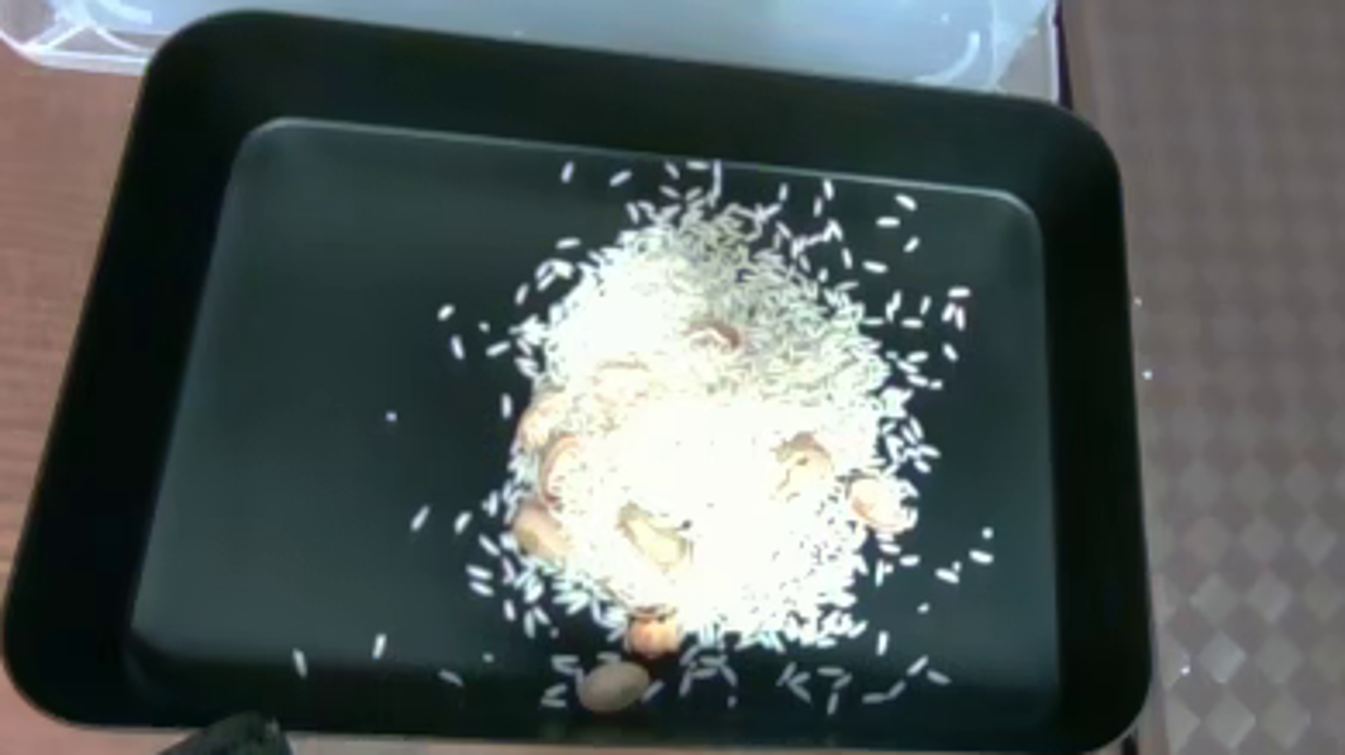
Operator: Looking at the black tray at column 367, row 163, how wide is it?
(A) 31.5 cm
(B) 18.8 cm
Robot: B
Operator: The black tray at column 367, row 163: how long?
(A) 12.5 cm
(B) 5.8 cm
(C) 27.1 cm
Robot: C
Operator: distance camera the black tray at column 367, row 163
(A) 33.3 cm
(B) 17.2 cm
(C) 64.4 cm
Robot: A
